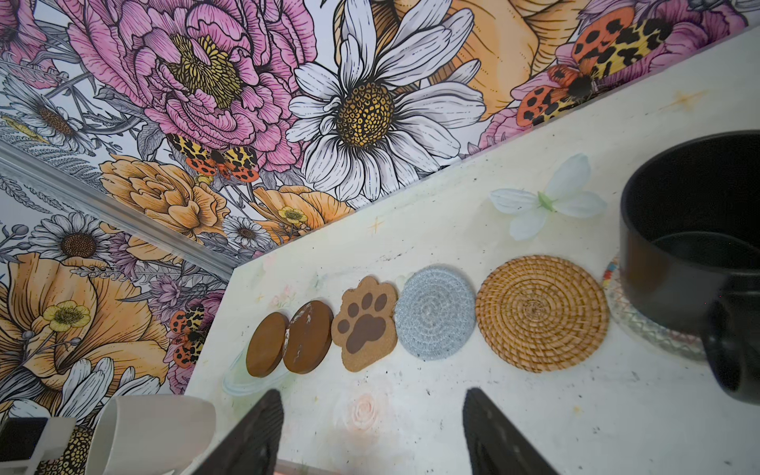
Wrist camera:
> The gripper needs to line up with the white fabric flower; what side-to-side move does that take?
right by 20.0 centimeters
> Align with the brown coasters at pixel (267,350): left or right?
left
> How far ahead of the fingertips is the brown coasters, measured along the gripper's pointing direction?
29.1 centimeters
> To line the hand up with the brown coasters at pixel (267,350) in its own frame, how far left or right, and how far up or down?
left by 18.2 centimeters and down by 27.4 centimeters
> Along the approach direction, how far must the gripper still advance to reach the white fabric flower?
22.7 centimeters
